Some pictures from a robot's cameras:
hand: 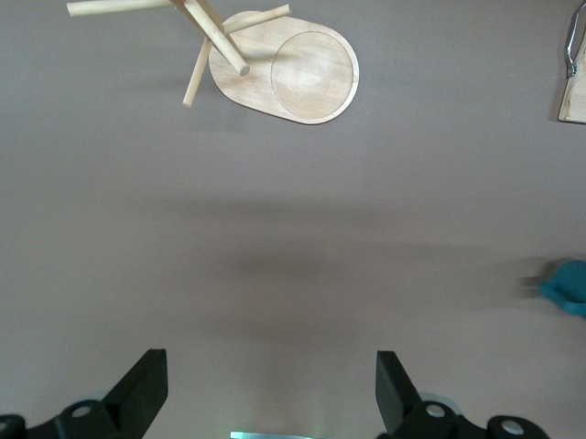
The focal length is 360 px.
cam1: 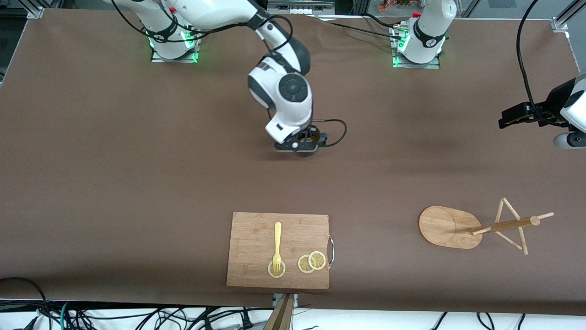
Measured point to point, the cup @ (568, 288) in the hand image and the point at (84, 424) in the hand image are 65.8 centimetres apart.
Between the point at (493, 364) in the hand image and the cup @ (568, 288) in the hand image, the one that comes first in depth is the cup @ (568, 288) in the hand image.
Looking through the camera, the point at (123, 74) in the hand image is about 51.5 centimetres away.
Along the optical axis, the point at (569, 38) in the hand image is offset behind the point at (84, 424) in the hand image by 40.1 centimetres.
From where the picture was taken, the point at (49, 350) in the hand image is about 63.2 centimetres away.
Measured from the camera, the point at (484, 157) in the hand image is 54.3 centimetres away.
